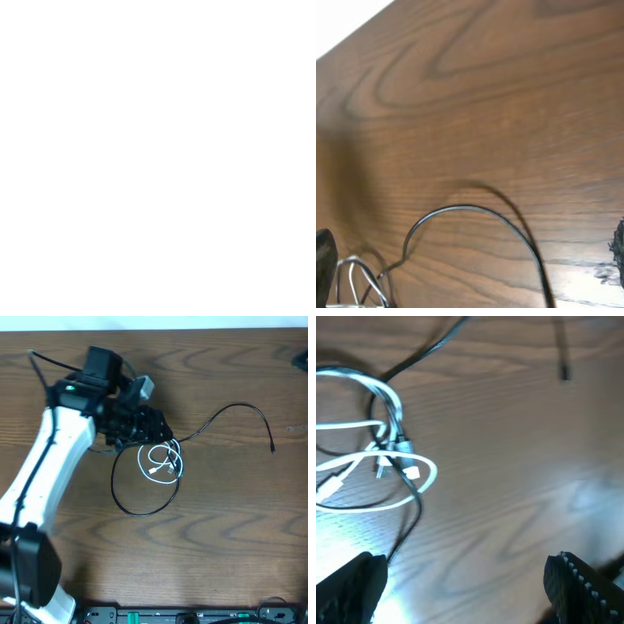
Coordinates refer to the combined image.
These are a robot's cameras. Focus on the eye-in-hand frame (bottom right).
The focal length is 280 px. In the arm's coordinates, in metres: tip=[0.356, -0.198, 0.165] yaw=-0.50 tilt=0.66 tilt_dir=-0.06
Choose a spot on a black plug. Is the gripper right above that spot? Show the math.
Black plug: at (404, 448)
Spot straight below the gripper: (348, 476)
Offset right in the image ≈ 0.047 m
Offset up in the image ≈ 0.022 m
Image right, in the arm's axes = (cos(yaw), sin(yaw)) = (cos(-0.50), sin(-0.50)) = (0.878, -0.479)
Image up, in the arm's axes = (-sin(yaw), cos(yaw)) = (0.479, 0.878)
Move = offset right × image right + offset up × image up = 0.047 × (0.878, -0.479) + 0.022 × (0.479, 0.878) = (0.052, -0.003) m
New position = tip + move = (0.356, -0.198) + (0.052, -0.003) = (0.408, -0.201) m
Length of the move = √(0.052² + (-0.003)²) = 0.052 m
Lined up (within 0.02 m)? 0.052 ≥ 0.02, so no
